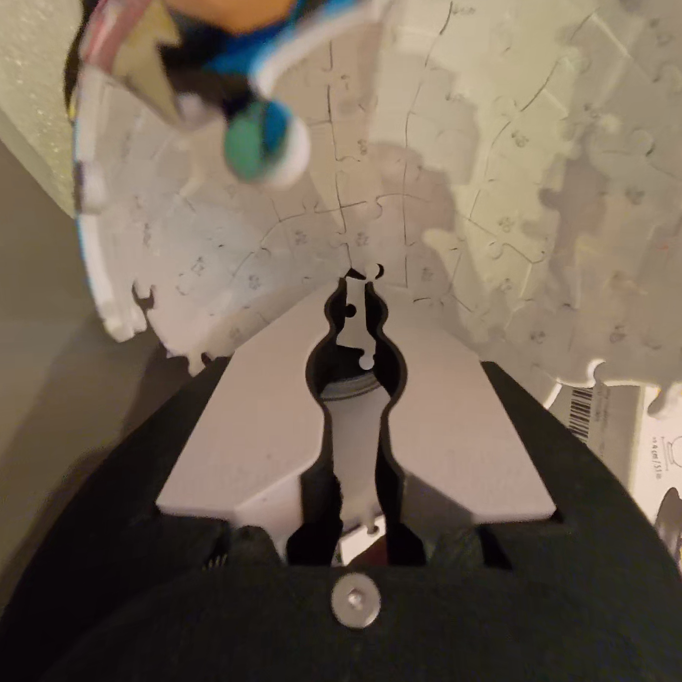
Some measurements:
Tell me if the point at (69,425) is farther away than the point at (598,159).
Yes.

Distance of the point at (43,335) from the lens, in cm?
~13.6 centimeters.

What's the depth to the point at (524,327), in cm?
~12.7 centimeters.

Looking at this photo, is the point at (66,454) or the point at (197,165) farther from where the picture was taken?
The point at (66,454).

What is the true 3D distance from the point at (524,327) to the point at (197,165), in cm?
~10.5 centimeters.

Depth to the point at (3,244), please. Use cm.
~13.0 centimeters.

